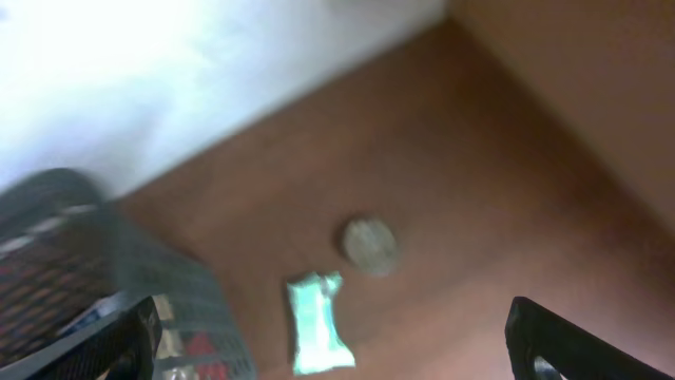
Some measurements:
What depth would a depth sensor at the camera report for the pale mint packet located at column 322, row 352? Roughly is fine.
45 centimetres.
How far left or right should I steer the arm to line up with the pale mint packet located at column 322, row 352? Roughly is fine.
Left 2 centimetres.
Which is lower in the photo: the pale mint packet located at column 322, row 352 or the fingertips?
The pale mint packet located at column 322, row 352.
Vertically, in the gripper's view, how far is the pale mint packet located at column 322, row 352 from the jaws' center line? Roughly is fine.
Down 31 centimetres.
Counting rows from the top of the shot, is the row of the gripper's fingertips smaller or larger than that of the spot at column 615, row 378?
Smaller.
